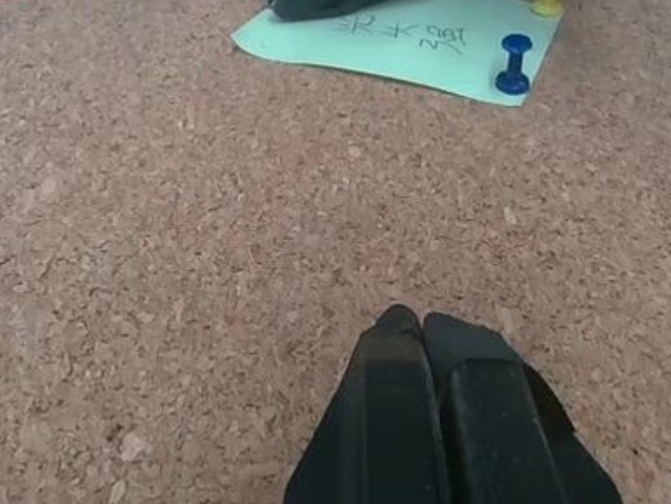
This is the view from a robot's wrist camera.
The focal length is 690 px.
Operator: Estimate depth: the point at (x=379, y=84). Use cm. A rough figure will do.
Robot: 17 cm
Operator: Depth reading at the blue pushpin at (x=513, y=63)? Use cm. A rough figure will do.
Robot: 16 cm
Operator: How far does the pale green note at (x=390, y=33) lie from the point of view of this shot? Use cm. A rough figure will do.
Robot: 18 cm
